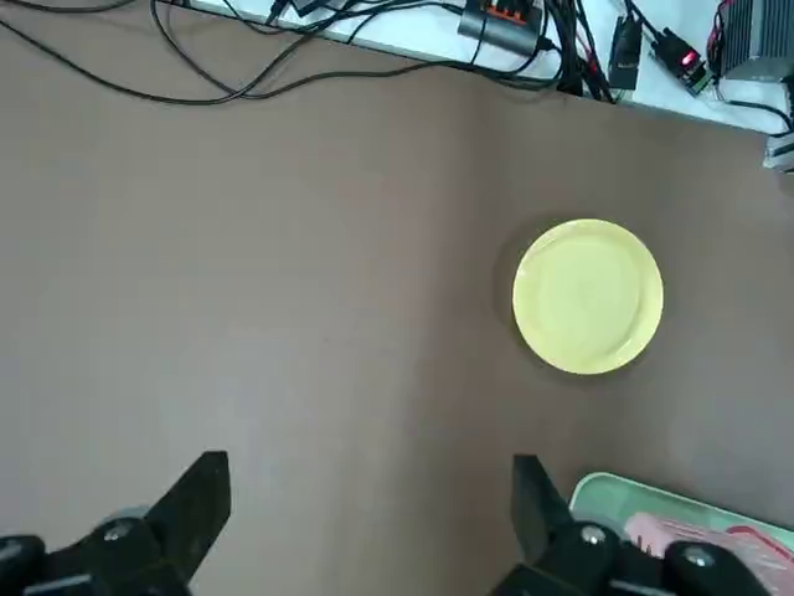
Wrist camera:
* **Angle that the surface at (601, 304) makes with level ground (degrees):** 1
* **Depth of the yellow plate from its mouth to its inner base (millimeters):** 13
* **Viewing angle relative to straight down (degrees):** 3
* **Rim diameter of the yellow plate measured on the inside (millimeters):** 172
